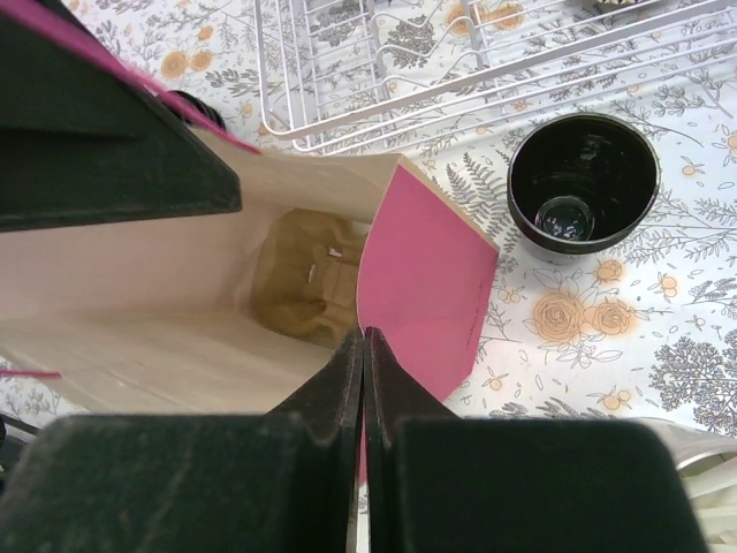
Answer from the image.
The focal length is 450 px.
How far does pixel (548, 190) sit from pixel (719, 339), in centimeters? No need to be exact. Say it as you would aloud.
Seventeen centimetres.
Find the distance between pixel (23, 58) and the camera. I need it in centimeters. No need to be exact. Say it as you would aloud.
Eleven centimetres.
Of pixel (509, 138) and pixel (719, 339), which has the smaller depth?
Pixel (719, 339).
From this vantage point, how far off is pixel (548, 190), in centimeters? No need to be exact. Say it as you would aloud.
Thirty-six centimetres.
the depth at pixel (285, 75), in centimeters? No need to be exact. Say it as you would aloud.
Fifty centimetres.
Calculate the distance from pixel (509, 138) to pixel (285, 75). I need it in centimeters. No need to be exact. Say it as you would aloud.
Twenty-six centimetres.
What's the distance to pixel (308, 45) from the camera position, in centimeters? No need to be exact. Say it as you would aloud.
Fifty-one centimetres.
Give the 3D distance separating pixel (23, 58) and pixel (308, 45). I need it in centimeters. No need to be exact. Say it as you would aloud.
Forty-six centimetres.
